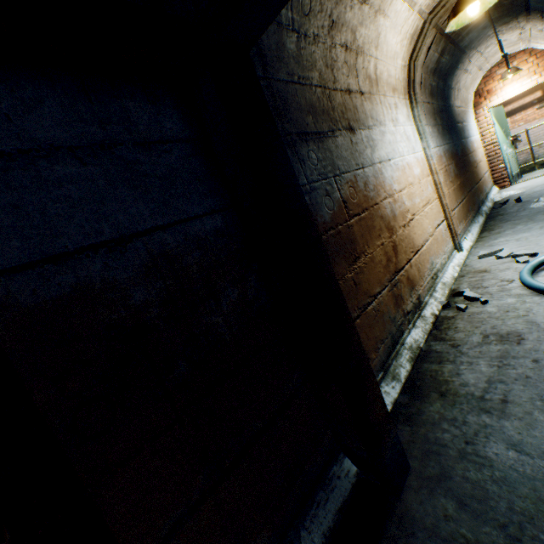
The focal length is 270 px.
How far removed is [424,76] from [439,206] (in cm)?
196

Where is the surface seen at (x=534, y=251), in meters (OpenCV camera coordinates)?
(3.07, -0.24, 3.19)

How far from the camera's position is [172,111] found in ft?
3.93

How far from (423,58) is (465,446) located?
15.0 ft

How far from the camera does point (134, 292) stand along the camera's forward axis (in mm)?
969

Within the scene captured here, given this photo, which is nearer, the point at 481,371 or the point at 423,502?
the point at 423,502

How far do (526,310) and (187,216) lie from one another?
2.74 metres

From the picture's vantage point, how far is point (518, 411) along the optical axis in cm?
147

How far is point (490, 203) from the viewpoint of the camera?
618 cm

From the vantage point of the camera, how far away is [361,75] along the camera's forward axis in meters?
2.57

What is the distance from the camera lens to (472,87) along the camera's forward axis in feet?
21.9

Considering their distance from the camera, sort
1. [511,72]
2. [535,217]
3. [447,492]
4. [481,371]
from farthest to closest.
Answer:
[511,72]
[535,217]
[481,371]
[447,492]

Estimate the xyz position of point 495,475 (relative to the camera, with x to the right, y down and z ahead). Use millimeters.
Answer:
(1016, 927, 1238)

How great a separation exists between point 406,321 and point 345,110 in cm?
190

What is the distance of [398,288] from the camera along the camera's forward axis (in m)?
2.40

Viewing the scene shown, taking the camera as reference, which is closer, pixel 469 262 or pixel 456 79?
pixel 469 262

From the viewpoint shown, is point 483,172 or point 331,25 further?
point 483,172

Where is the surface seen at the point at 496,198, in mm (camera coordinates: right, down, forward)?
(5389, -1762, 6520)

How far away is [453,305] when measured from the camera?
2.77 meters

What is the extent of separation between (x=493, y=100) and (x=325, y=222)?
8.39 metres

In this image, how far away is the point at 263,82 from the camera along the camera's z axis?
5.36 ft

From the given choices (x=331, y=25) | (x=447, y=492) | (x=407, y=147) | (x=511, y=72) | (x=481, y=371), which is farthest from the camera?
(x=511, y=72)

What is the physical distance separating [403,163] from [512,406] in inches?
98.0
